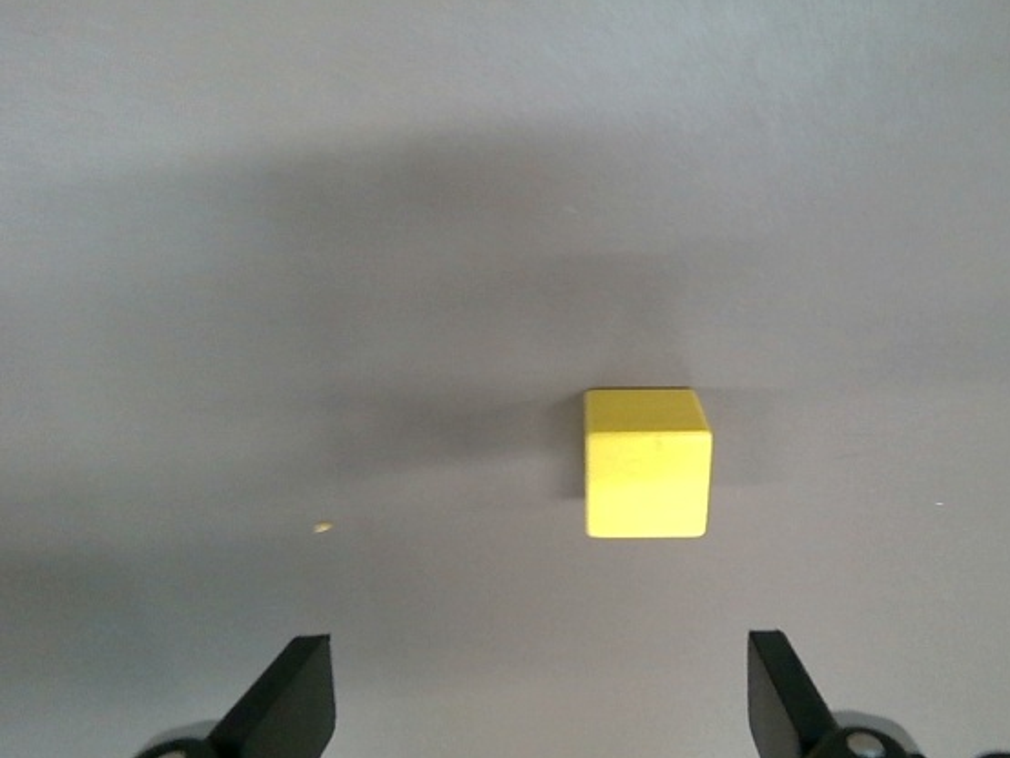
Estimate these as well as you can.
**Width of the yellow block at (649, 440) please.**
5.0 centimetres.

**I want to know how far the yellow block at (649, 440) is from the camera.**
28.0 centimetres.

